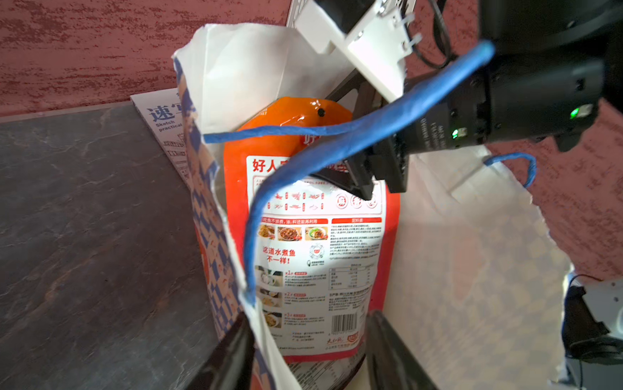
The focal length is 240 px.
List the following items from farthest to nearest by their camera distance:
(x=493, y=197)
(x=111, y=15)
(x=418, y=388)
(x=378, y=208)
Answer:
1. (x=111, y=15)
2. (x=378, y=208)
3. (x=493, y=197)
4. (x=418, y=388)

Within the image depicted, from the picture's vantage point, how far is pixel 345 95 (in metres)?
0.230

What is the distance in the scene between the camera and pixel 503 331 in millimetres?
172

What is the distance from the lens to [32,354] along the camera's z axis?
239 mm

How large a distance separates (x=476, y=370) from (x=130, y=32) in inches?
23.89

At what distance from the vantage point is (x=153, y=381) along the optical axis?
0.258m

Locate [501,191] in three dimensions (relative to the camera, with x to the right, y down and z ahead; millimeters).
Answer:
(152, -3, 193)

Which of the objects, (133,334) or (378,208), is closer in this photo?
(378,208)

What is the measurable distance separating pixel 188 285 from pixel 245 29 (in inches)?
11.37

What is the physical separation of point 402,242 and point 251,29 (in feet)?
0.757

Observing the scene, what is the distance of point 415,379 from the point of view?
2.50 inches

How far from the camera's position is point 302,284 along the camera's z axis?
0.251 m

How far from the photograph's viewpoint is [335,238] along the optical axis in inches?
9.60

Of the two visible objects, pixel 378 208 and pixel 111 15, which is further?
pixel 111 15

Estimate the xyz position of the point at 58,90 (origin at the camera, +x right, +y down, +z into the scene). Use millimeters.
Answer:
(-424, -163, 393)

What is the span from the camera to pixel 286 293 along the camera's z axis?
253mm

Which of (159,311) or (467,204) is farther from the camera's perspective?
(159,311)

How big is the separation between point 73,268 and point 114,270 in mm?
41

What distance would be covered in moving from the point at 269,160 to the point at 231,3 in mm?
416

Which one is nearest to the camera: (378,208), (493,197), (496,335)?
(496,335)

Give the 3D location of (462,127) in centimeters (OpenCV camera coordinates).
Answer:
(10.2, -4.3, 16.1)

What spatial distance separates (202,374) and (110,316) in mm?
299

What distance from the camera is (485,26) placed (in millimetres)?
131
